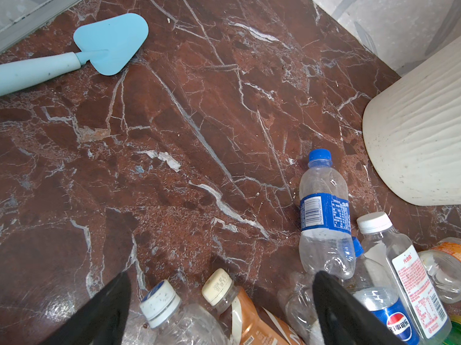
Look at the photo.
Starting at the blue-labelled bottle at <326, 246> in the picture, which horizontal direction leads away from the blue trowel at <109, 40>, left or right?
Right
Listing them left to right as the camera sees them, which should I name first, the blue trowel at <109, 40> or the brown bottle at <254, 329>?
The blue trowel
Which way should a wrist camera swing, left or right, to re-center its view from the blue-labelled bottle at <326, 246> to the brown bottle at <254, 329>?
Left
